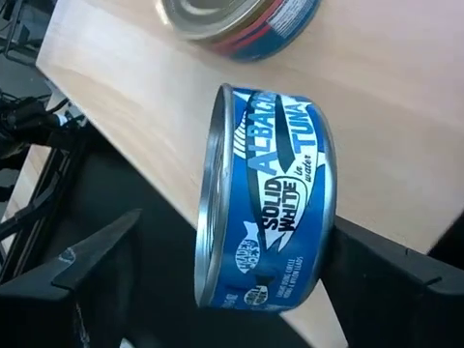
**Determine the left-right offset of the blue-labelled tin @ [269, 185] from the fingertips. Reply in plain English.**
Probably 0.7cm to the right.

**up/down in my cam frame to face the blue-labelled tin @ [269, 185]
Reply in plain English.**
Head up to aim at the blue-labelled tin @ [269, 185].

